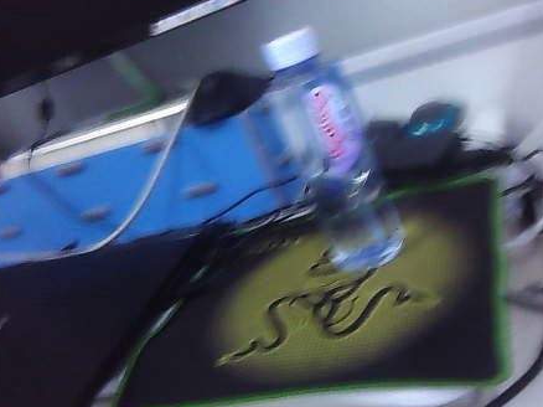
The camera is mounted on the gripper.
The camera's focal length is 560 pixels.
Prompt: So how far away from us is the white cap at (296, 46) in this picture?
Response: Estimated at 38.1 cm.

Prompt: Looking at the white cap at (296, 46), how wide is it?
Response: Best guess: 2.0 cm.

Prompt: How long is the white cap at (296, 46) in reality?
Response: close to 3.8 cm

